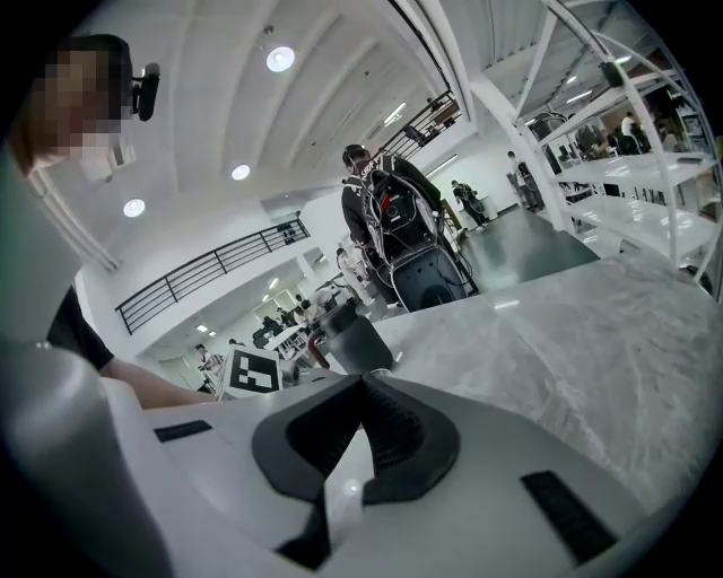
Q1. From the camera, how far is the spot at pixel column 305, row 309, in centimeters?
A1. Its depth is about 375.2cm.

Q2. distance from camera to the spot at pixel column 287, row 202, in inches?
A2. Around 239.8in.

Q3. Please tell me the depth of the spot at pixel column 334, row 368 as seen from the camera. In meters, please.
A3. I'd say 0.655m.

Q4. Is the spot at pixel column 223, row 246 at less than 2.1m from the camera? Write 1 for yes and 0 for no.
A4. 0

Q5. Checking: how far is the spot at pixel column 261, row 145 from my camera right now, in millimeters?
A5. The camera is 4021mm from the spot at pixel column 261, row 145.

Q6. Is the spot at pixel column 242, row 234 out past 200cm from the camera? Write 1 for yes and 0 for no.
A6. 1

